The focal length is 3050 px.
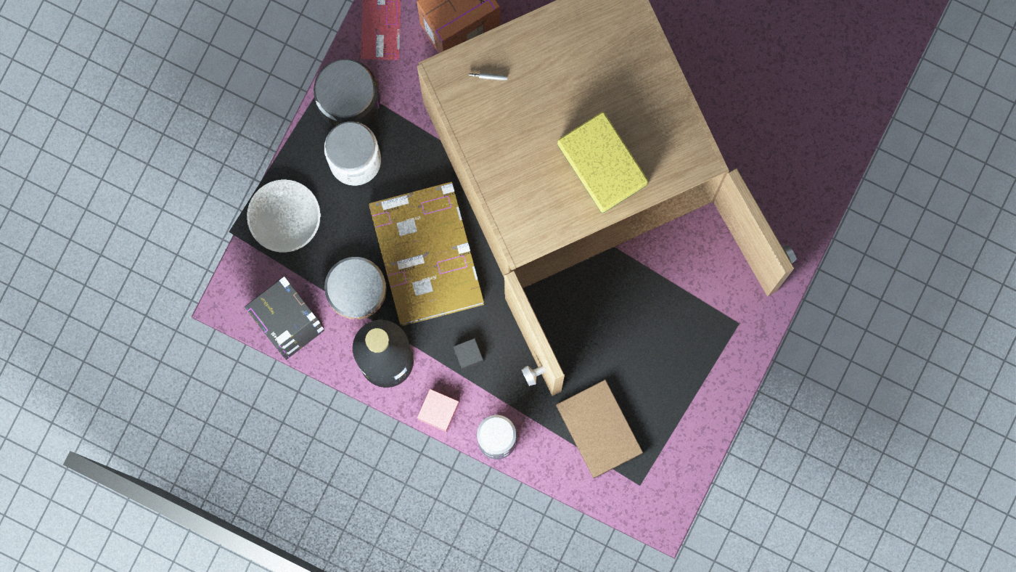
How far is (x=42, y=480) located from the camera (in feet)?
15.958

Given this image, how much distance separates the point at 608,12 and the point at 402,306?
1.714 feet

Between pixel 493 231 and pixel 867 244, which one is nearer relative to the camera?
pixel 493 231

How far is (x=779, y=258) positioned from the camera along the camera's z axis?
3984 millimetres

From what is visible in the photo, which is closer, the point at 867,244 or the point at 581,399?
the point at 581,399

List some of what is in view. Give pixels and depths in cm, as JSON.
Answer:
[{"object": "bowl", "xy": [283, 215], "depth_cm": 427.2}, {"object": "bottle", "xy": [383, 353], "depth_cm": 399.9}]

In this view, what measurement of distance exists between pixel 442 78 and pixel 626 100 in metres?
0.244

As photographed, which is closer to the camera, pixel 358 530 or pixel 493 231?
pixel 493 231

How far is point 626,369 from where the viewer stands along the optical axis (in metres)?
4.251

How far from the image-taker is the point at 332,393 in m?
4.879

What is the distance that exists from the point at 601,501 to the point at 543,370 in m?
0.237

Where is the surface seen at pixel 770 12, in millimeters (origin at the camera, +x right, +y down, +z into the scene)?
(371, -386, 4308)

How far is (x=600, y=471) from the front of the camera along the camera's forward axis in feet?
13.806

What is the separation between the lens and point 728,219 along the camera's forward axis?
421.6 cm

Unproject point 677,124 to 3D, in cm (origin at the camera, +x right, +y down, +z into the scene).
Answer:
(22.2, -21.2, 400.4)

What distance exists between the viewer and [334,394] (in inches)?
192.08

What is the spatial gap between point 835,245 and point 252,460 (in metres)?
0.997

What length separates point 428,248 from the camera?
13.911 ft
